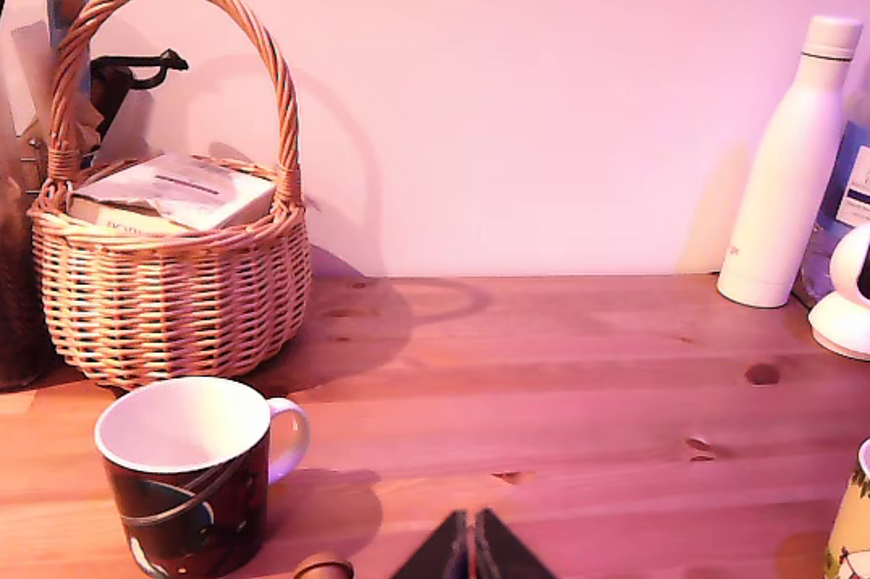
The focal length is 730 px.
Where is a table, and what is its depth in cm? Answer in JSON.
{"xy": [597, 397], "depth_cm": 54.5}
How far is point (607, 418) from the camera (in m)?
0.523
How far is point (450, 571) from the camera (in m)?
0.107
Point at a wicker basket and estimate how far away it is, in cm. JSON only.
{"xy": [173, 283], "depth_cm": 44.4}
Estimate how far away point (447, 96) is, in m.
0.621
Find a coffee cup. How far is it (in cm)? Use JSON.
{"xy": [190, 476], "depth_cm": 32.9}
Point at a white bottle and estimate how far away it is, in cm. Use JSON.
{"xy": [786, 172], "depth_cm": 63.4}
